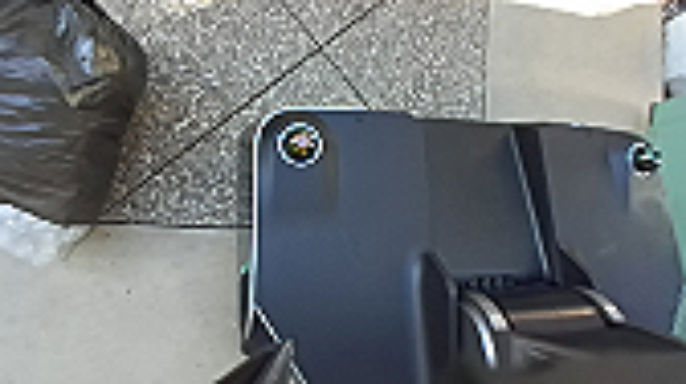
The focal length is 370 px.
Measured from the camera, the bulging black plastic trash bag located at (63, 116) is 19.3 in away.
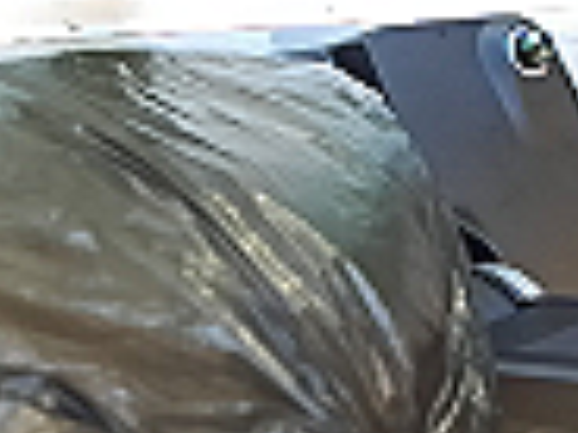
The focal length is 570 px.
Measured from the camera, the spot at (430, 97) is 22.4 in away.
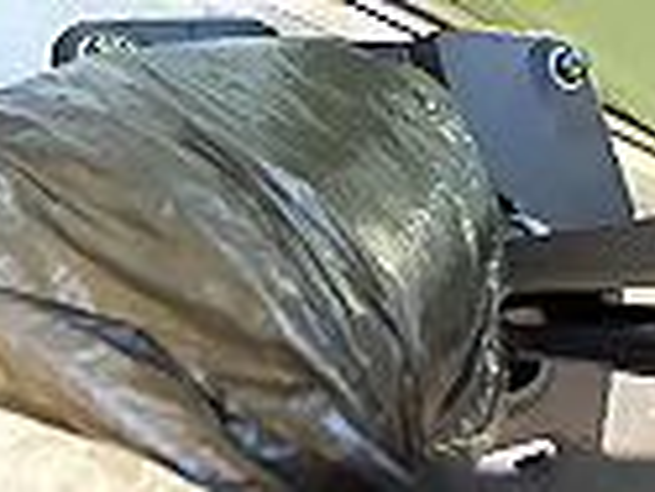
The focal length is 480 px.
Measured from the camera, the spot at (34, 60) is 25.8 in away.
